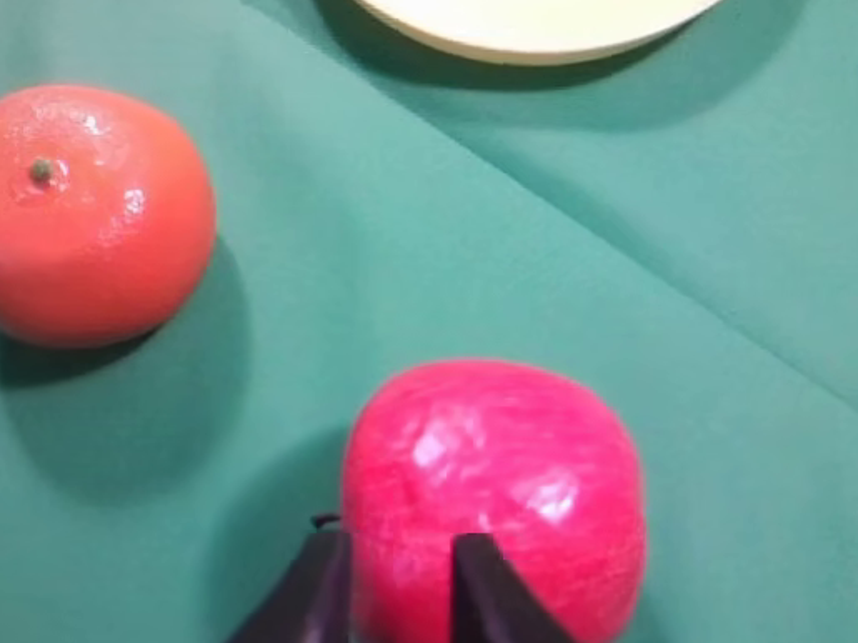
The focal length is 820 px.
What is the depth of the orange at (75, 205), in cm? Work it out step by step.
Physical size ≈ 6.6 cm
Endpoints: (75, 85), (75, 347)
Apparent size = 347 − 85 = 262 px
Depth = focal length × physical size / apparent size = 820 × 6.6 / 262 = 20.7 cm
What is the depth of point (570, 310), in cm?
25.6
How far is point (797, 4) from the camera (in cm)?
28.4
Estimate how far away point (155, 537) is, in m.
0.237
